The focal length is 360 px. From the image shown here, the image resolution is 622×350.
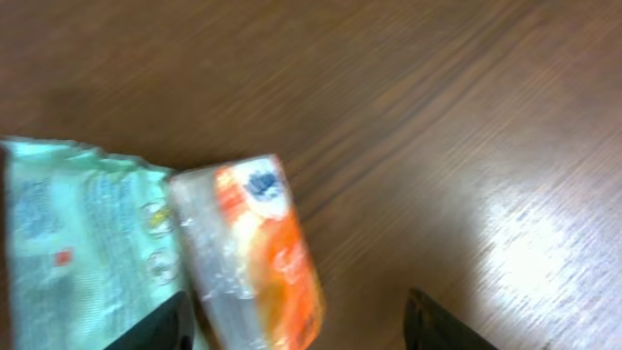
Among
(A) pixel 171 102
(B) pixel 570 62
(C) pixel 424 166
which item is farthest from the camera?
(B) pixel 570 62

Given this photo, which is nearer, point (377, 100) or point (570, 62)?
point (377, 100)

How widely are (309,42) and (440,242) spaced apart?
0.123m

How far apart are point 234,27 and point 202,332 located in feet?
0.462

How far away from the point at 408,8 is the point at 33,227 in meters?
0.201

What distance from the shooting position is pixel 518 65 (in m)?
0.206

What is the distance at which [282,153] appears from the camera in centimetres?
17.8

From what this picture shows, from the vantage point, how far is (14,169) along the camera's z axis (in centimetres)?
13.5

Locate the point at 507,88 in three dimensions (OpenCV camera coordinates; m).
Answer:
(0.109, -0.048, 0.203)

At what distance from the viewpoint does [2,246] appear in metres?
0.152

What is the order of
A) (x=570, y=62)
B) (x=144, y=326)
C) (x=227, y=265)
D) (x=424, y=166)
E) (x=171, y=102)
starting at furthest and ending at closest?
(x=570, y=62)
(x=424, y=166)
(x=171, y=102)
(x=227, y=265)
(x=144, y=326)

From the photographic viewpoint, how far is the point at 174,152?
16.8cm

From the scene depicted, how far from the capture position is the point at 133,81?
168 millimetres

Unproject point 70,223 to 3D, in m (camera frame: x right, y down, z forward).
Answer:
(-0.088, 0.018, 0.128)

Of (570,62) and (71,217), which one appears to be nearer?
(71,217)

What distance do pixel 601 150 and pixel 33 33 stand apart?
0.995ft

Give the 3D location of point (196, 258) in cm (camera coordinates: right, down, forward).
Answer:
(-4.1, 3.0, 12.6)

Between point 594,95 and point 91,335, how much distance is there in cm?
28.1

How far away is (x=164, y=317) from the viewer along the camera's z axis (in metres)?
0.076

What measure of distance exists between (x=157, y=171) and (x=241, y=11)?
98 mm

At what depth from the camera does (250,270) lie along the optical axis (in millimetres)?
123

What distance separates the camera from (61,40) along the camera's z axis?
163 mm

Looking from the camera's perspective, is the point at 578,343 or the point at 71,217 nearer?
the point at 71,217
